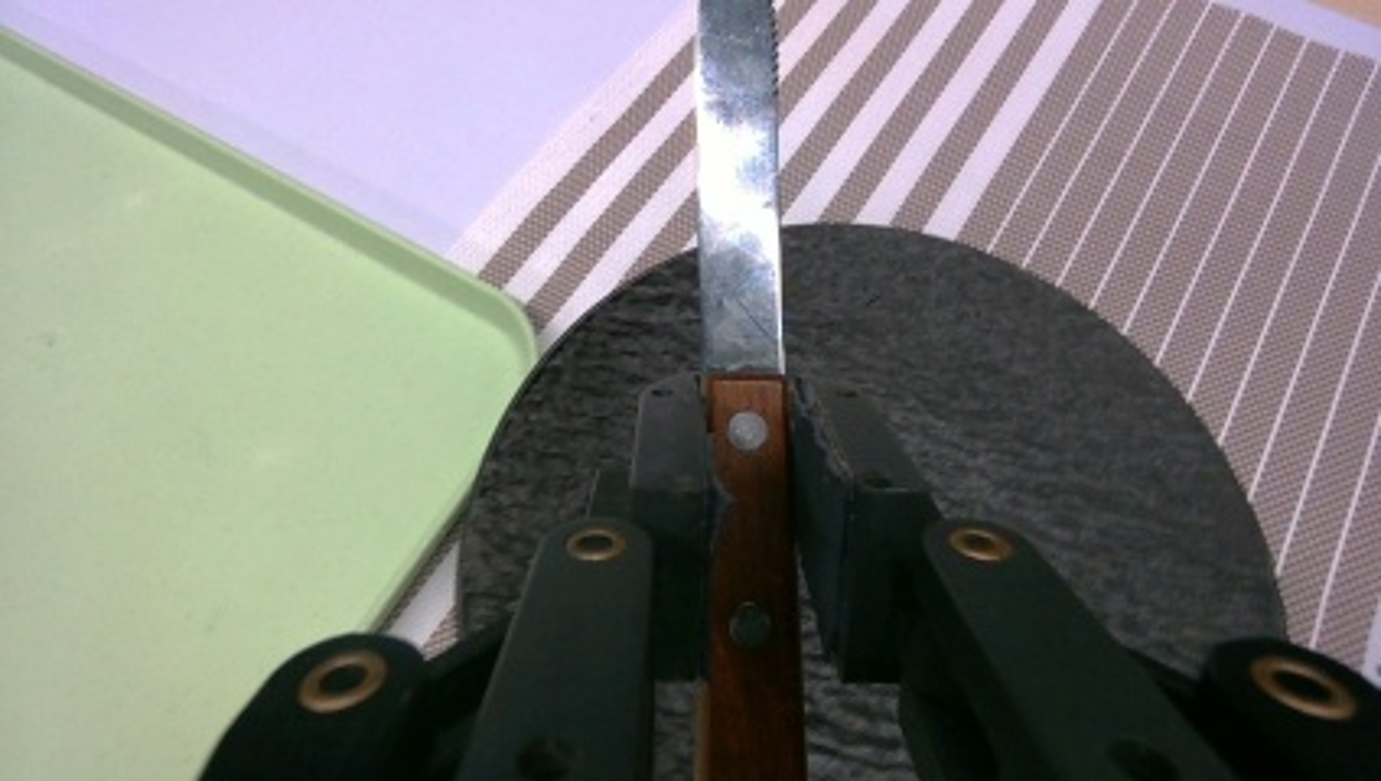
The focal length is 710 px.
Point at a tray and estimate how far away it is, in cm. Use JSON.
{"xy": [262, 366], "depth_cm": 23.4}
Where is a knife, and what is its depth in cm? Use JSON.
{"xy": [750, 746], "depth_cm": 8.1}
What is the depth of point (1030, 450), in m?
0.202
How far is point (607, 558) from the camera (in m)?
0.065
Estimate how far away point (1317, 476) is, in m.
0.212
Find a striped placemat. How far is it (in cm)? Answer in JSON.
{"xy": [1135, 141], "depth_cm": 26.3}
